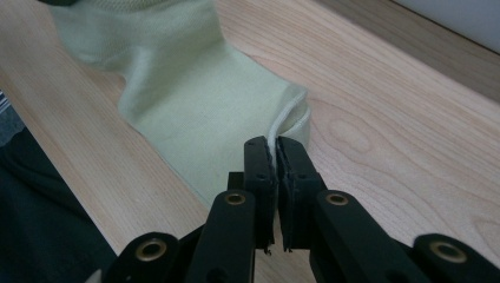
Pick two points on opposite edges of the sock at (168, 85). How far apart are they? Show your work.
Physical size ≈ 7.9 cm
Endpoints: (128, 122), (222, 36)
Size in pixels = √((222 − 128)² + (122 − 36)²) = 127 px
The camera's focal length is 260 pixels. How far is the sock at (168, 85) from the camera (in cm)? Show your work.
Distance from the camera = focal length × physical size / size in pixels = 260 × 7.9 / 127 = 16.2 cm
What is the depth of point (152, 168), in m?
0.149
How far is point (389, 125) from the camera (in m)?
0.134
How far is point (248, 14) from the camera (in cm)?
17.1
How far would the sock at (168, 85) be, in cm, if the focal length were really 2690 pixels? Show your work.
Distance from the camera = focal length × physical size / size in pixels = 2690 × 7.9 / 127 = 167.3 cm
